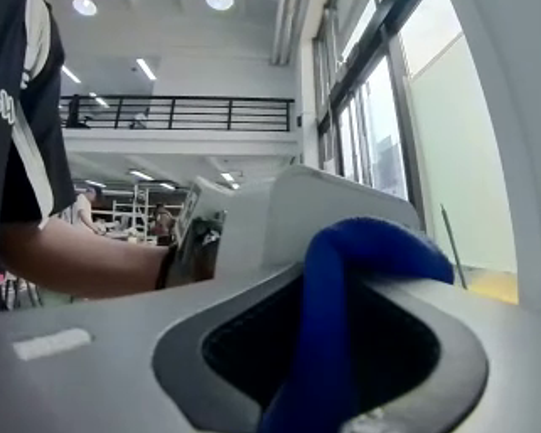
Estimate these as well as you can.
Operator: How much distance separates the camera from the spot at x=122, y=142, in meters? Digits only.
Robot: 4.62
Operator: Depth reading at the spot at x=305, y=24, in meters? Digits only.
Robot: 3.48
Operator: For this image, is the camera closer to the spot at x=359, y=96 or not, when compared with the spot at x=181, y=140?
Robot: yes
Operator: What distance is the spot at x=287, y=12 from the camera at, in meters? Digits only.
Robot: 3.48
